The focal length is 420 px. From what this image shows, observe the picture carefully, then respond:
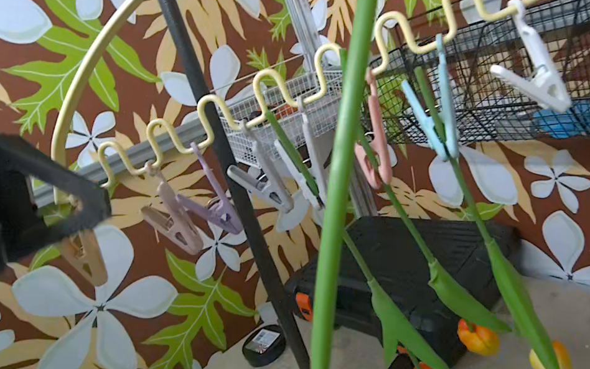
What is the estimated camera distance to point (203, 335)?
885mm

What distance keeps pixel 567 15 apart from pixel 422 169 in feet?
1.346

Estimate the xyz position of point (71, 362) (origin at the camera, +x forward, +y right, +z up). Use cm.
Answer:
(76.4, -38.7, -28.7)

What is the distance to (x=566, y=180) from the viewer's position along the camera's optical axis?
0.607 meters

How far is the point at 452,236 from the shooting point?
2.441 feet

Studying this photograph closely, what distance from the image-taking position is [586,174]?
1.895 ft

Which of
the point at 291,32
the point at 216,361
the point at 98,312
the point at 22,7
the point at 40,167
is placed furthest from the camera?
the point at 291,32

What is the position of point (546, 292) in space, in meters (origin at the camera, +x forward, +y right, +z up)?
(0.644, 0.395, -0.157)

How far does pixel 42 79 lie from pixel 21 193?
1.861 ft

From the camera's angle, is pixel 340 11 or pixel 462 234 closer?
pixel 462 234

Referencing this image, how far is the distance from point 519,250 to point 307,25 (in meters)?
0.608

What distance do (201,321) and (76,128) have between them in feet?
1.382

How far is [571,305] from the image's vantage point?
1.986ft

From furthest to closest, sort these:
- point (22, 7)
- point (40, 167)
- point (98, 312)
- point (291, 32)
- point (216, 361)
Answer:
1. point (291, 32)
2. point (216, 361)
3. point (98, 312)
4. point (22, 7)
5. point (40, 167)

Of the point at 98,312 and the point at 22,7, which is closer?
the point at 22,7

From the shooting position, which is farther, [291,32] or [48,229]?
[291,32]

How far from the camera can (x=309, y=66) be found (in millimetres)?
960

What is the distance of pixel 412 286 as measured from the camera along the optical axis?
0.657 metres

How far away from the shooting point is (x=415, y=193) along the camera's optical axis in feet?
2.961

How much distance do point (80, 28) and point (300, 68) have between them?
448 millimetres

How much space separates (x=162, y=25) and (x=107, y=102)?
17.2cm

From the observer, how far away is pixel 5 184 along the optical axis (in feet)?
0.764

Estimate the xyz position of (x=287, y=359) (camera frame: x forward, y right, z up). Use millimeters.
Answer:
(754, -10, -286)
